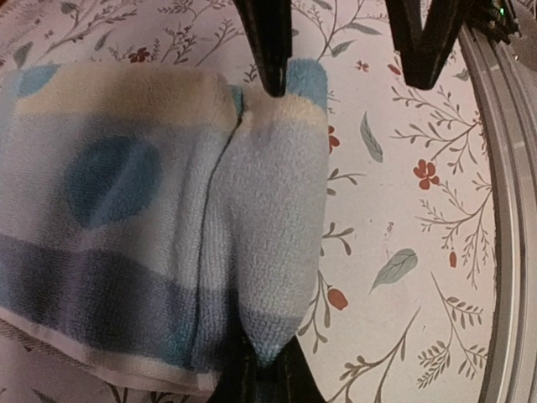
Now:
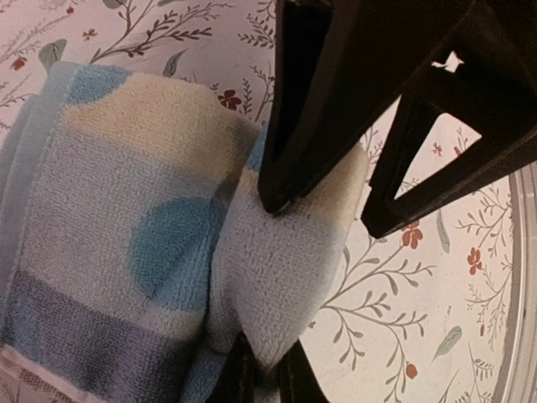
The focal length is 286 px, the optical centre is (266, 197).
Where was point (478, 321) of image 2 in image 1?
[444, 248]
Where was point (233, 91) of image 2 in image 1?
[144, 48]
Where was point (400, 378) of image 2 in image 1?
[320, 305]
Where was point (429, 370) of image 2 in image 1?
[367, 302]
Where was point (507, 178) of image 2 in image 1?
[472, 96]
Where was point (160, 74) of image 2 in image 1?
[92, 49]
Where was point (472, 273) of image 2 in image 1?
[424, 187]
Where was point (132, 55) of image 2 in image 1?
[75, 41]
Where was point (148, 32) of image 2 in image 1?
[89, 23]
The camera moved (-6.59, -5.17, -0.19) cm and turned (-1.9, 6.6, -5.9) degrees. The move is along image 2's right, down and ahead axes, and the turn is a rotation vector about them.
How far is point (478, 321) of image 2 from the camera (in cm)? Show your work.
Match in image 1: (444, 248)
Lens distortion: too large to triangulate
Depth by eye ≈ 14.2 cm
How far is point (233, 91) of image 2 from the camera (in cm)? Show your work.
Match in image 1: (144, 48)
Lens distortion: too large to triangulate
Depth by eye ≈ 14.3 cm
